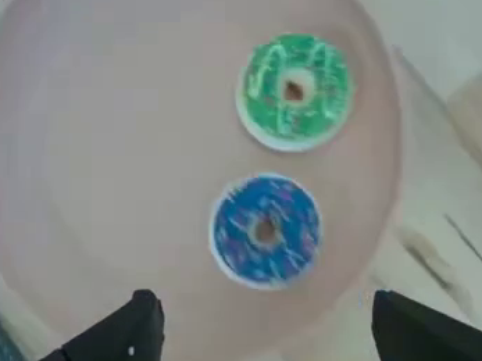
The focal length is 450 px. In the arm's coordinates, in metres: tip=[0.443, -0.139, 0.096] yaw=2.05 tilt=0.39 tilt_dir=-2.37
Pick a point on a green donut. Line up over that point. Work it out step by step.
Green donut: pixel (297, 86)
Where the gripper would land: (274, 278)
Error right in the picture ≈ 0.010 m
Error up in the picture ≈ 0.080 m
Picture right, in the arm's axes = (cos(yaw), sin(yaw)) = (cos(2.05), sin(2.05)) = (-0.461, 0.887)
Picture up, in the arm's axes = (-sin(yaw), cos(yaw)) = (-0.887, -0.461)
Move = error right · picture right + error up · picture up = 0.010 · (-0.461, 0.887) + 0.080 · (-0.887, -0.461) = (-0.076, -0.028) m
Goal = tip + move = (0.443, -0.139) + (-0.076, -0.028) = (0.367, -0.167) m
Length of the move = √((-0.076)² + (-0.028)²) = 0.081 m
Lined up already (within 0.02 m)? 0.081 ≥ 0.02, so no
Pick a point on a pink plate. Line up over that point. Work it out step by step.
Pink plate: pixel (109, 145)
Where the gripper would land: (274, 278)
Error right in the picture ≈ -0.078 m
Error up in the picture ≈ 0.061 m
Picture right, in the arm's axes = (cos(yaw), sin(yaw)) = (cos(2.05), sin(2.05)) = (-0.461, 0.887)
Picture up, in the arm's axes = (-sin(yaw), cos(yaw)) = (-0.887, -0.461)
Move = error right · picture right + error up · picture up = -0.078 · (-0.461, 0.887) + 0.061 · (-0.887, -0.461) = (-0.018, -0.097) m
Goal = tip + move = (0.443, -0.139) + (-0.018, -0.097) = (0.425, -0.236) m
Length of the move = √((-0.018)² + (-0.097)²) = 0.099 m
Lined up already (within 0.02 m)? 0.099 ≥ 0.02, so no
